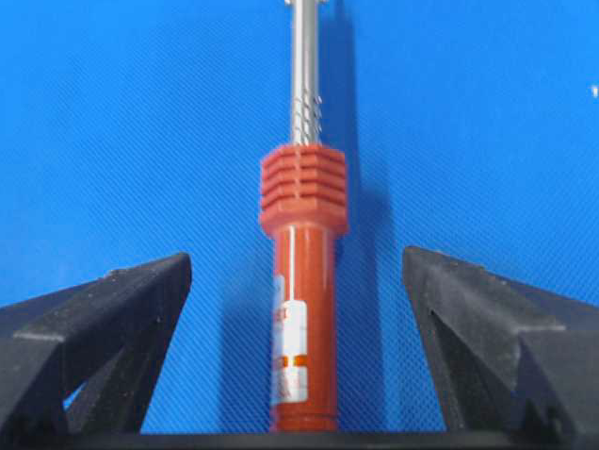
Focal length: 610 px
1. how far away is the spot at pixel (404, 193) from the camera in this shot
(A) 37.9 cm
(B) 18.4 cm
(B)
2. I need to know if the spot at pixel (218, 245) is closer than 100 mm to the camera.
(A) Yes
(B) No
(B)
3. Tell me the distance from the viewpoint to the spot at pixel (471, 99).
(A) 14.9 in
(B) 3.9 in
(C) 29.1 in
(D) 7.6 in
(D)
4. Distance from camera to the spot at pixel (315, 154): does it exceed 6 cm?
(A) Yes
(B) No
(A)
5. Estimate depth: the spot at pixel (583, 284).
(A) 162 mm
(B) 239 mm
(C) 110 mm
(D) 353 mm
(A)
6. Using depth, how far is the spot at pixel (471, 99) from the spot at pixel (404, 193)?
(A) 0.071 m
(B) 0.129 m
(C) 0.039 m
(C)
